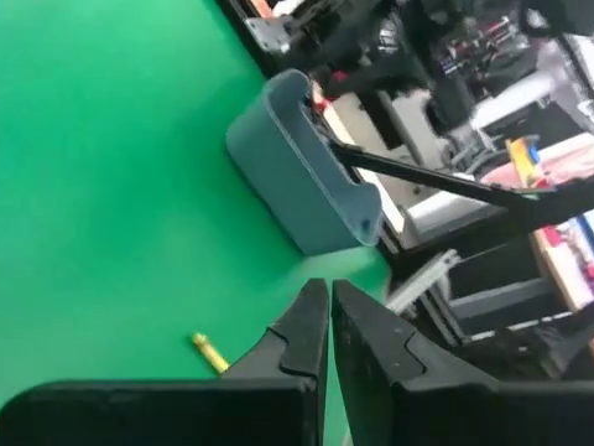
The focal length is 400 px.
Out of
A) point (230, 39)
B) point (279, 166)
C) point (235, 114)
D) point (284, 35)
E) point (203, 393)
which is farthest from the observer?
point (284, 35)

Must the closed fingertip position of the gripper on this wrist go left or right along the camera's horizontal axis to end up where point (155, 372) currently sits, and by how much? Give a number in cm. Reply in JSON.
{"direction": "left", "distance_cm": 10.6}

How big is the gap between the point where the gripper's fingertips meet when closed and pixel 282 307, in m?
0.300

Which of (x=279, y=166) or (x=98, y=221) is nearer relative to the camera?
(x=98, y=221)

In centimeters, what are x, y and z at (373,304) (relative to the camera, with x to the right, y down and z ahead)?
(1.7, 1.8, 8.8)

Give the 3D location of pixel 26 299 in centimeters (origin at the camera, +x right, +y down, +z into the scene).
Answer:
(-15.5, 4.4, 22.6)

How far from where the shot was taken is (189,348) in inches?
11.76

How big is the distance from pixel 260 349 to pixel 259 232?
357mm

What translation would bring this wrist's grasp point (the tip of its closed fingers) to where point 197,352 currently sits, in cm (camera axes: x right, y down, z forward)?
(-8.5, 7.8, 19.3)

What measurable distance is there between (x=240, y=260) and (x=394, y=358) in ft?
1.065

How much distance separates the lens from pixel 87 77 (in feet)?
1.062

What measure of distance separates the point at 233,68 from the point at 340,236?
0.264m

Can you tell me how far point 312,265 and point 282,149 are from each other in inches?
5.96

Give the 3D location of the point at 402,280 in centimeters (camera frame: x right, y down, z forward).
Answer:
(17.1, 9.3, 65.0)

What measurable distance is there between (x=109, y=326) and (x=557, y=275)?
6.764 feet

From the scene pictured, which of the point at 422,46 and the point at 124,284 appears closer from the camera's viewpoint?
the point at 124,284

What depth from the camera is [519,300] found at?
2.178 metres

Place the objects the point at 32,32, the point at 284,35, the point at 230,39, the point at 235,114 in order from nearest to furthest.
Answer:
the point at 32,32
the point at 235,114
the point at 230,39
the point at 284,35

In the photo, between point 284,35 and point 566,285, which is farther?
point 566,285

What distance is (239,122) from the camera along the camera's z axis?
415 mm

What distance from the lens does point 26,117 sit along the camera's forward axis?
26.9 cm

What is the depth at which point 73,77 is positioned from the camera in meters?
0.314

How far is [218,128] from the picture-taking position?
0.440 meters

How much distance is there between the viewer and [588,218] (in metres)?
2.153

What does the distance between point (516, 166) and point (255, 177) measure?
9.523 feet

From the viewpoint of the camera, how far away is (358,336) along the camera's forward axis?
0.253ft

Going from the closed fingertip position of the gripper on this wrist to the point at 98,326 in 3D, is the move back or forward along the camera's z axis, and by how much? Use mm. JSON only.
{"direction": "forward", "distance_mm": 142}
